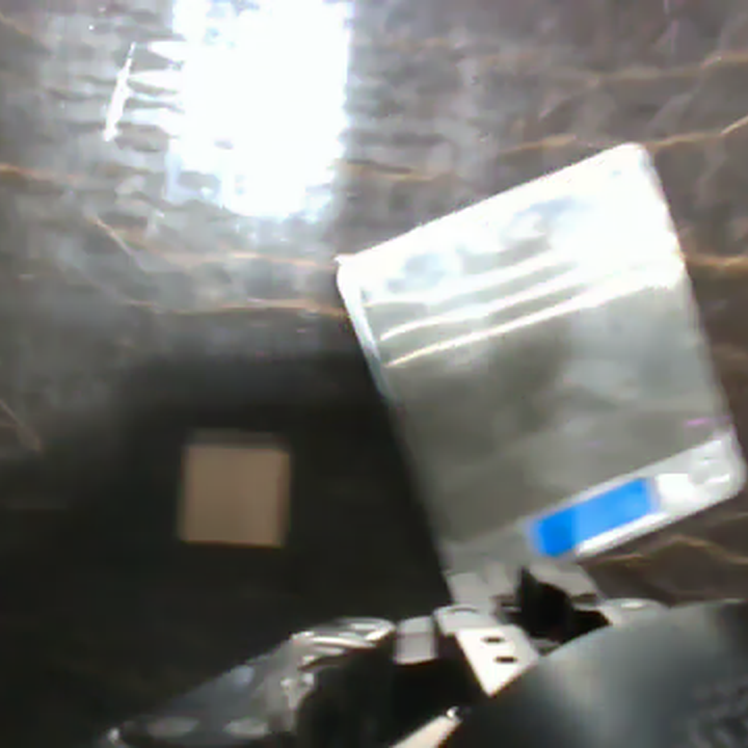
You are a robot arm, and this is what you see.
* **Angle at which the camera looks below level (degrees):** 80
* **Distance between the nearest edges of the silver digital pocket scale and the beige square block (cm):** 4.3
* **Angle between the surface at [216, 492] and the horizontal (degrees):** 0
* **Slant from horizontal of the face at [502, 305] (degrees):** 2
